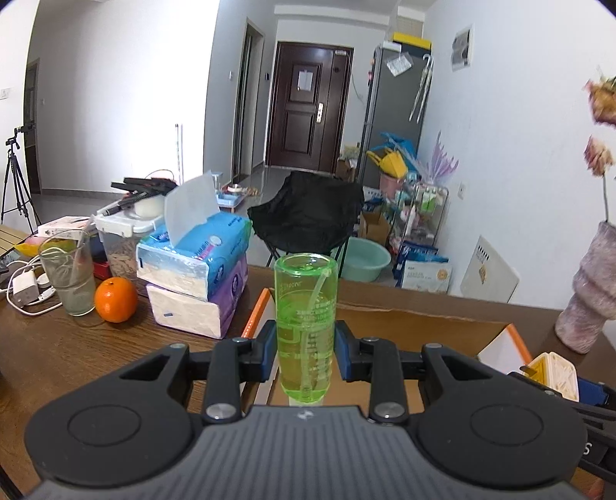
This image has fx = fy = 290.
From the viewpoint of this photo, the spot at x=375, y=21 is 3.03 m away.
When the spot at x=115, y=175 and the spot at x=75, y=317 are compared by distance to the camera, the closer is the spot at x=75, y=317.
Measured point to point, the spot at x=375, y=21 and the spot at x=138, y=148 are 3.60 m apart.
The 3D distance between the spot at x=254, y=247 and the spot at x=75, y=317 comes to 1.79 m.
From where the picture was taken, the spot at x=410, y=30 is about 2.44 m away.
